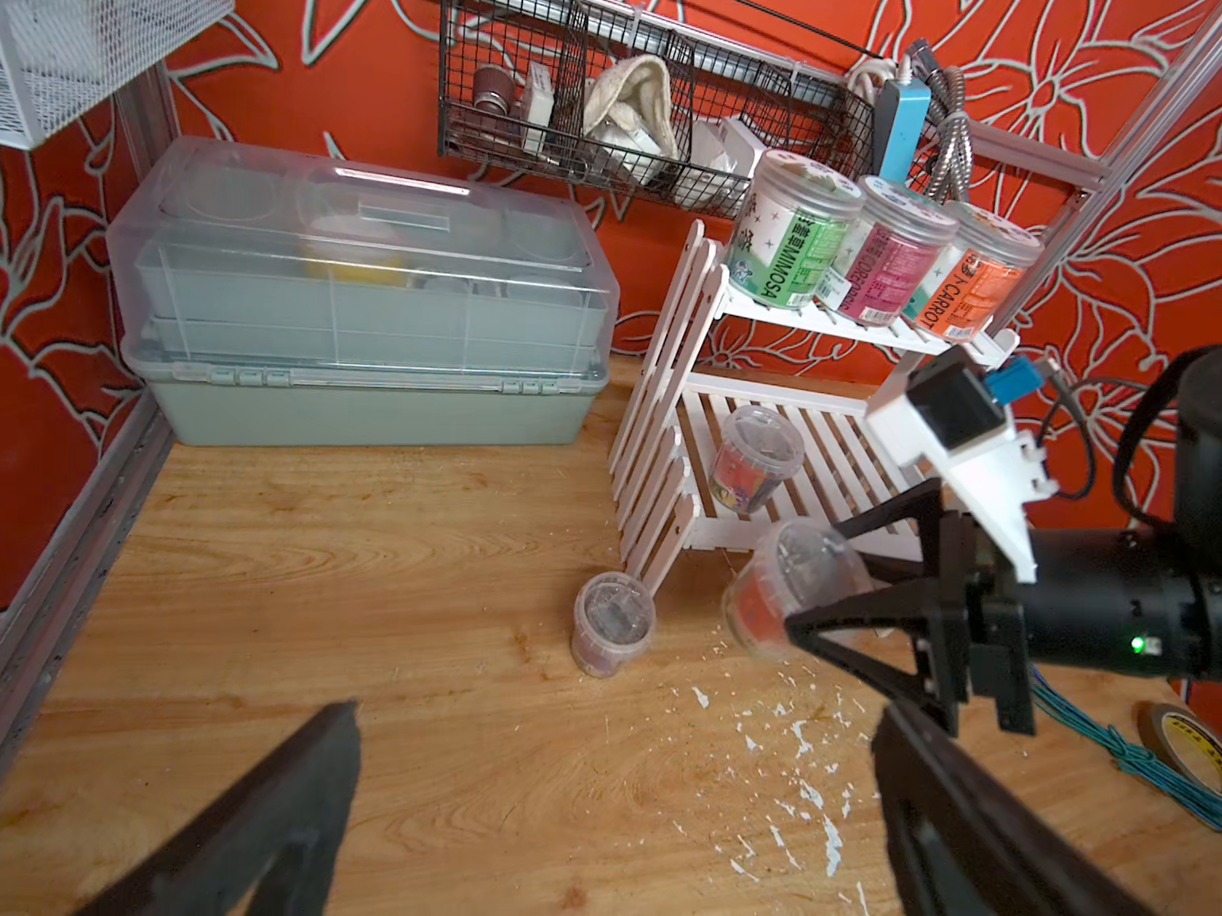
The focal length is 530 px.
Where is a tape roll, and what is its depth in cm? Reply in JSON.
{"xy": [1170, 729], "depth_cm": 58.0}
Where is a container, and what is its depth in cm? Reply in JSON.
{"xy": [800, 209], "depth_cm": 37.6}
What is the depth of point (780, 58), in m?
0.599
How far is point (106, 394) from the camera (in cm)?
52.5
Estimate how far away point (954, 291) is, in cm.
44.3
